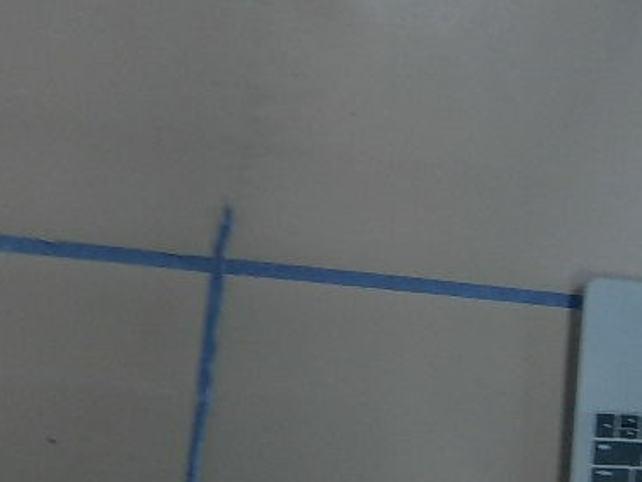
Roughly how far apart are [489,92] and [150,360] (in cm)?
29.5

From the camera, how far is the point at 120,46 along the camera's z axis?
493 millimetres

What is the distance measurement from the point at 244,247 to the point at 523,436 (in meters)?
0.230

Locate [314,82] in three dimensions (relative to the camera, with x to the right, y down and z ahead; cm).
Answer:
(-0.5, -10.4, 52.6)

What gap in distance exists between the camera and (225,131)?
50.5 cm

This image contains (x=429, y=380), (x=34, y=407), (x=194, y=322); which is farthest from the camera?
(x=429, y=380)

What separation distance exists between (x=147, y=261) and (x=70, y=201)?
0.189 feet

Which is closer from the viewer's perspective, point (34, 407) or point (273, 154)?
point (34, 407)

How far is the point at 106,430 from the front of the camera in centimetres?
46.5

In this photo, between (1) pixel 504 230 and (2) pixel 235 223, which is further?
(1) pixel 504 230

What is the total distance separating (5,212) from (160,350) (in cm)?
12.2

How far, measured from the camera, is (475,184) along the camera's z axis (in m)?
0.550

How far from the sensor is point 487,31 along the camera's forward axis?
0.566 meters

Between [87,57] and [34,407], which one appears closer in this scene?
[34,407]

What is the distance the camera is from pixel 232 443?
0.484 meters

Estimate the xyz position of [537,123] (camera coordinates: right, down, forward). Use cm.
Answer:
(15.3, -8.3, 56.9)

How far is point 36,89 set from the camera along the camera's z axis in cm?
47.6

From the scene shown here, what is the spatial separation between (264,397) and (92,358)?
0.108 m

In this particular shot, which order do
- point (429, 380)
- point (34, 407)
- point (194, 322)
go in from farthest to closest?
point (429, 380), point (194, 322), point (34, 407)

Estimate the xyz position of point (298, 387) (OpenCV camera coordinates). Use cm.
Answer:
(-1.4, 9.3, 50.0)

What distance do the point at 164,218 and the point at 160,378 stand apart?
9.8cm

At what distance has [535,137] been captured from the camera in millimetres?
567

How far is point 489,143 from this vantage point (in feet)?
1.825
